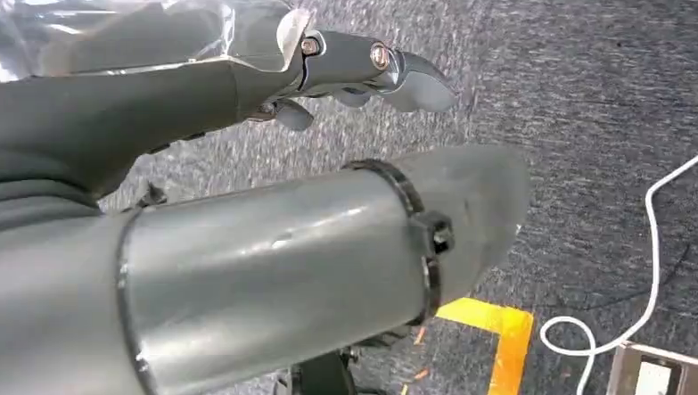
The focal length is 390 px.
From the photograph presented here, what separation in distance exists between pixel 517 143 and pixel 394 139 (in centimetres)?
20.5

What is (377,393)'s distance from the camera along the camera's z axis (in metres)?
0.697

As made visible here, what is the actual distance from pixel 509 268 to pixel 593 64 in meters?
0.347

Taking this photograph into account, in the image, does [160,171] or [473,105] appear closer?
[473,105]

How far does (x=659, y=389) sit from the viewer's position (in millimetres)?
558

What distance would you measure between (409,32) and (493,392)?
637 mm

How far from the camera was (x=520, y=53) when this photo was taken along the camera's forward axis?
0.627 metres

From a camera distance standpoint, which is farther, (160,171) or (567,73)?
(160,171)

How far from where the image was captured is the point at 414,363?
68.0 cm

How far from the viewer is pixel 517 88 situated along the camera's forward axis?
24.71 inches

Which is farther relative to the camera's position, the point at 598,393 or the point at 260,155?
the point at 260,155

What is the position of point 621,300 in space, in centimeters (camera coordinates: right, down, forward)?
(41.6, 15.8, 57.6)

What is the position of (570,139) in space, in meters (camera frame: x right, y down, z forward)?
(0.349, -0.091, 0.601)

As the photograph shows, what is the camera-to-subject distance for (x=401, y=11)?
69.2 cm

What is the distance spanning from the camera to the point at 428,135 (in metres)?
0.673

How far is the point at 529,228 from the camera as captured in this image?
0.619 m

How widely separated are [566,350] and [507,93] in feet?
1.390

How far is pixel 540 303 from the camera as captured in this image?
612 mm

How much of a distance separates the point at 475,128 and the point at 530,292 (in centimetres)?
28.4

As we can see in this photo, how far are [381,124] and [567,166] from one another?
1.030 ft

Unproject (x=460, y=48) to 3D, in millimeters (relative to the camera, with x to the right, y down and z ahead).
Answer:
(191, -255, 658)
